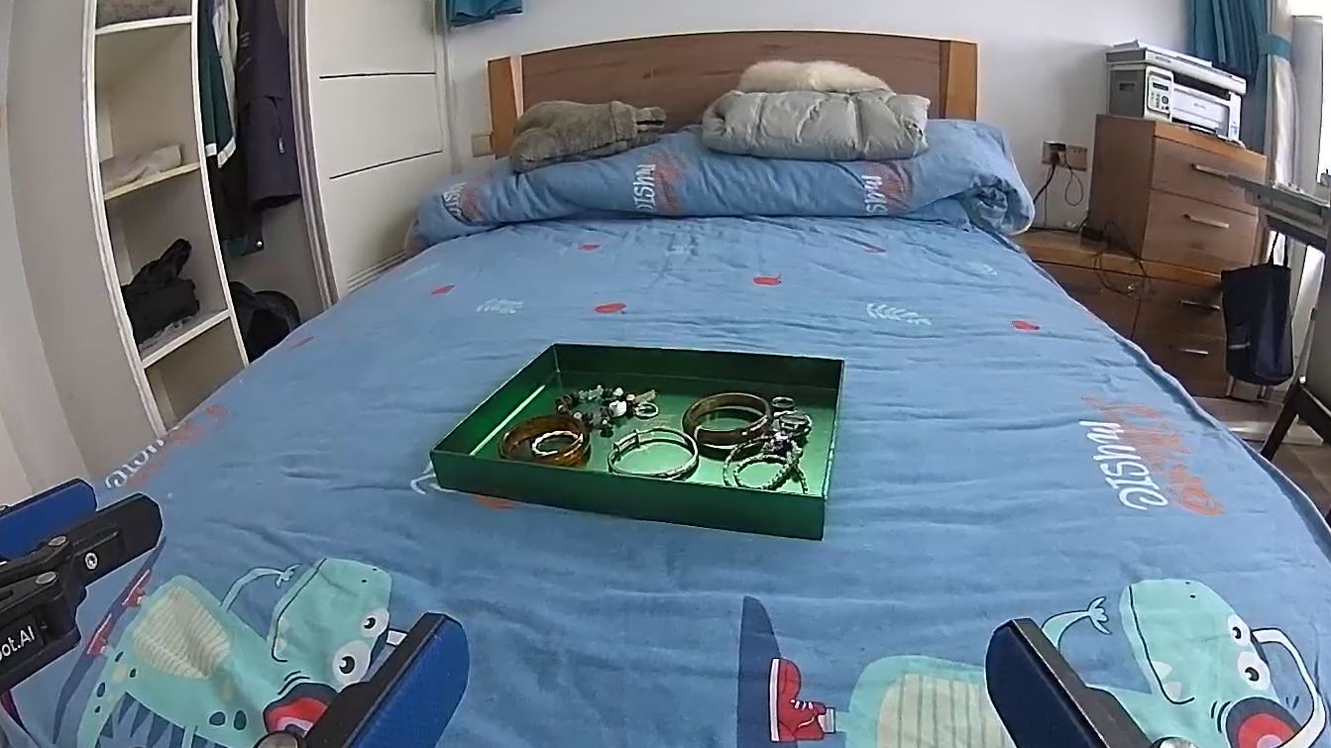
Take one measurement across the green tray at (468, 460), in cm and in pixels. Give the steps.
True span ≈ 30.6 cm
Opposite edges: (476, 408), (833, 451)
Span in the image = sqrt((833 - 476)^2 + (451 - 408)^2) = 360 px
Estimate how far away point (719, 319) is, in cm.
76.6
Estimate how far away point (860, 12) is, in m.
1.53
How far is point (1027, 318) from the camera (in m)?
0.80
